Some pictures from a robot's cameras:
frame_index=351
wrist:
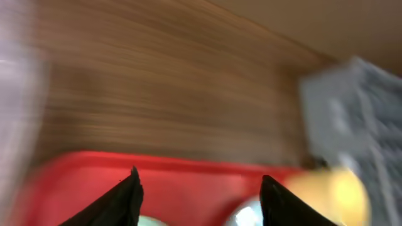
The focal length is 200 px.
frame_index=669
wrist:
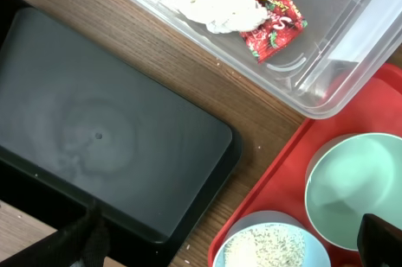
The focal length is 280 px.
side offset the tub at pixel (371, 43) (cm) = right: 9.7
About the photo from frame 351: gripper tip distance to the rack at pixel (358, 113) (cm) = 34.1
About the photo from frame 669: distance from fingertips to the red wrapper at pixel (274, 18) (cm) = 21.0
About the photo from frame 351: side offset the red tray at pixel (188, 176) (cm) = left: 1.6
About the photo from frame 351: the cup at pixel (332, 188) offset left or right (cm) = right: 17.4
